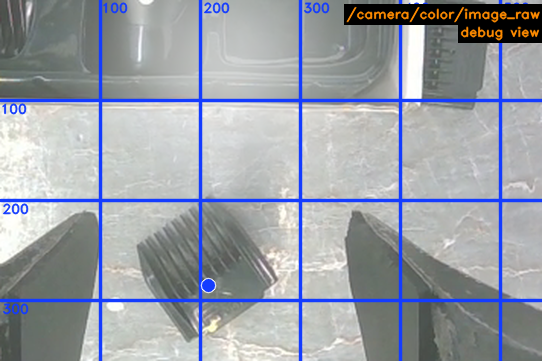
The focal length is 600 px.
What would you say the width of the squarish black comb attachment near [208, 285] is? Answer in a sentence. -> It measures about 50 mm.
